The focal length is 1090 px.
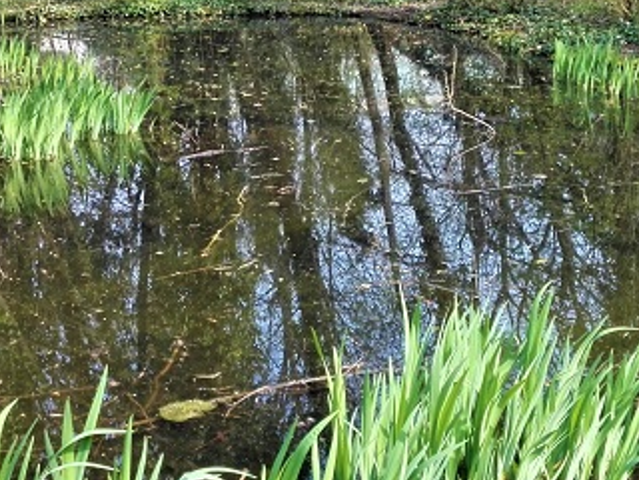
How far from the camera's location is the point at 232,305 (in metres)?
4.86

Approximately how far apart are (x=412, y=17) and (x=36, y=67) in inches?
293

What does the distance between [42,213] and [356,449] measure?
407 centimetres

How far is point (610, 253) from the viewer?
5549mm

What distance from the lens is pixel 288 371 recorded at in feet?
13.6

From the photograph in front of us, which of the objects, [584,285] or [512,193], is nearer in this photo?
[584,285]

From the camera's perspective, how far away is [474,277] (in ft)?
17.1

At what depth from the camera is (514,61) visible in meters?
12.2

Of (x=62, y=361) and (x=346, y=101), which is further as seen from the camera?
(x=346, y=101)

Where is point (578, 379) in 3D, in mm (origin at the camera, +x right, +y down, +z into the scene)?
(705, 377, 3091)

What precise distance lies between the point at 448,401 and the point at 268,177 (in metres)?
4.59

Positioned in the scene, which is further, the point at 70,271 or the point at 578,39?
the point at 578,39

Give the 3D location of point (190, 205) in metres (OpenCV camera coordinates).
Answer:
(-0.78, -0.21, 6.55)

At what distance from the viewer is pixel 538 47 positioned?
41.2 ft

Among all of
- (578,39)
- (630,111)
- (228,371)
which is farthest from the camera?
(578,39)

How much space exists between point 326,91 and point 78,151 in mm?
3280

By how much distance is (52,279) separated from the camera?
5.23 meters

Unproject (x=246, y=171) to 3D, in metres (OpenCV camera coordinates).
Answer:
(-0.50, -0.47, 7.38)

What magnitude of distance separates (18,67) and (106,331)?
669 cm

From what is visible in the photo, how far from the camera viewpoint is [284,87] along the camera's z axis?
10.9m

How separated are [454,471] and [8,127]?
16.2 ft

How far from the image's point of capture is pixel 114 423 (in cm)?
364

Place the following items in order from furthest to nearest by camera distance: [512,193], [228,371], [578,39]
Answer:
[578,39]
[512,193]
[228,371]
